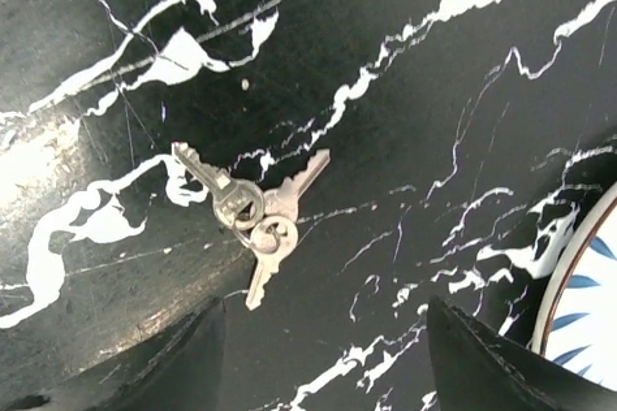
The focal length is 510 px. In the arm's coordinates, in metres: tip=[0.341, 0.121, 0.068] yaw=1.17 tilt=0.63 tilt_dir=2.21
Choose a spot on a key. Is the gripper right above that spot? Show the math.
Key: at (237, 198)
Going straight down, the gripper lands at: (279, 239)
Offset right in the picture ~ -0.015 m
Offset up in the picture ~ 0.018 m
Picture right, in the arm's axes = (cos(yaw), sin(yaw)) = (cos(1.17), sin(1.17)) = (0.390, 0.921)
Picture up, in the arm's axes = (-sin(yaw), cos(yaw)) = (-0.921, 0.390)
Move = offset right * picture right + offset up * picture up = -0.015 * (0.390, 0.921) + 0.018 * (-0.921, 0.390) = (-0.022, -0.007) m
Target = tip + move = (0.341, 0.121) + (-0.022, -0.007) = (0.319, 0.114) m
Length of the move = sqrt((-0.022)**2 + (-0.007)**2) = 0.023 m
Lined up (within 0.02 m)? 0.023 >= 0.02, so no
